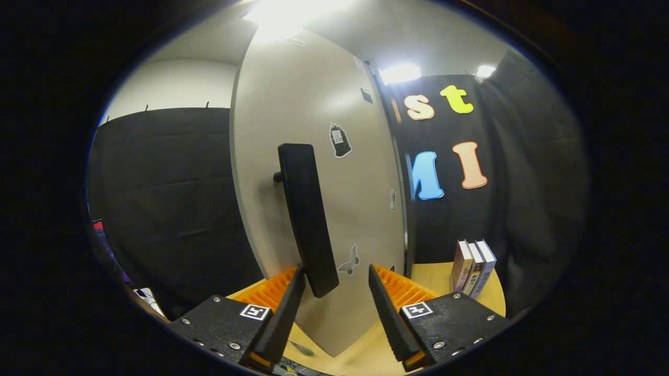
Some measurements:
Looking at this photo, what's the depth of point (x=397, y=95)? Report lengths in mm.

933 mm or so.

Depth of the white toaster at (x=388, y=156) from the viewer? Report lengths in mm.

I can't tell, because I don't see any white toaster.

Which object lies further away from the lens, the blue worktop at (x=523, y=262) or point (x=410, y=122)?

No blue worktop in view, so I can't say.

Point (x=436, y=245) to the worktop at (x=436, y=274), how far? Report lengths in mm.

It comes to 312 mm.

